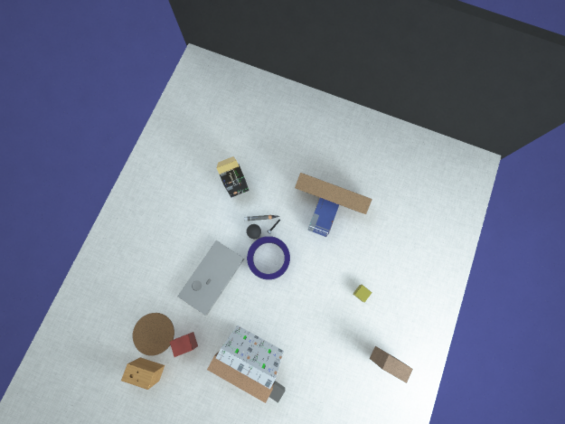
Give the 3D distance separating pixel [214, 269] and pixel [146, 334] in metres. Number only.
0.213
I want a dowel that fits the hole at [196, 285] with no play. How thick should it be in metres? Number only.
0.024
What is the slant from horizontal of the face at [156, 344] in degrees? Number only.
0
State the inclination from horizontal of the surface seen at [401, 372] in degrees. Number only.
0
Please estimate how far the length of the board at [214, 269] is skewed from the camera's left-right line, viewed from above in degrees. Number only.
57
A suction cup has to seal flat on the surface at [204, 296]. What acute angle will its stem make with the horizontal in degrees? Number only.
90
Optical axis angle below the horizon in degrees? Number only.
77
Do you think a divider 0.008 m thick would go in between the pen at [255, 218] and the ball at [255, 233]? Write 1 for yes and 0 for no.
1
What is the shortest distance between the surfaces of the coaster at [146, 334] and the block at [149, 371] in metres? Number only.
0.009
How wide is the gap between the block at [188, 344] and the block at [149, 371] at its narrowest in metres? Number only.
0.043
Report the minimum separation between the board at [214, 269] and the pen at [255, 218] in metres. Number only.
0.077
